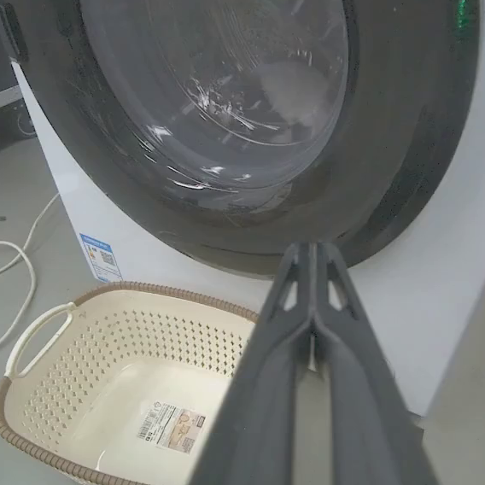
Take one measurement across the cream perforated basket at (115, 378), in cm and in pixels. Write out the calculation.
Actual size ≈ 25.3 cm
Edges: (73, 479), (155, 285)
Size in pixels = sqrt((155 - 73)^2 + (479 - 285)^2) = 211 px
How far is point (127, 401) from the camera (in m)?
0.610
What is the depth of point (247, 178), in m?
0.470
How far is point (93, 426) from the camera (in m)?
0.578
